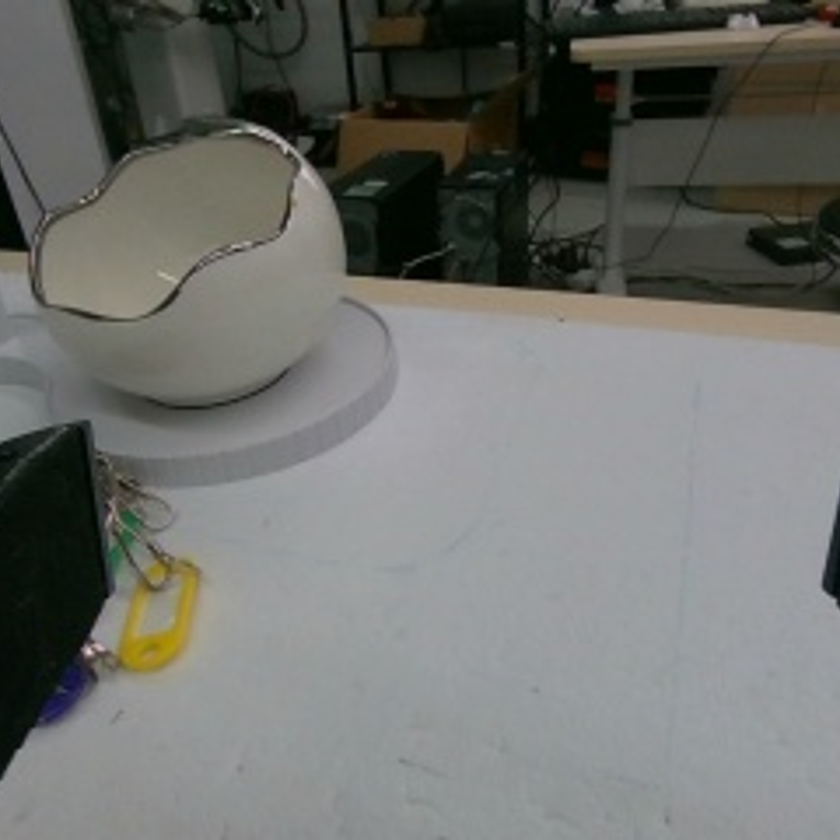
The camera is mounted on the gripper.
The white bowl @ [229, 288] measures 0.12 m across.
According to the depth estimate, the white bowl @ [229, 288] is 0.28 m from the camera.
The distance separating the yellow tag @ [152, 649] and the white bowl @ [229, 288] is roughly 0.13 m.
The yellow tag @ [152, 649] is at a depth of 0.24 m.
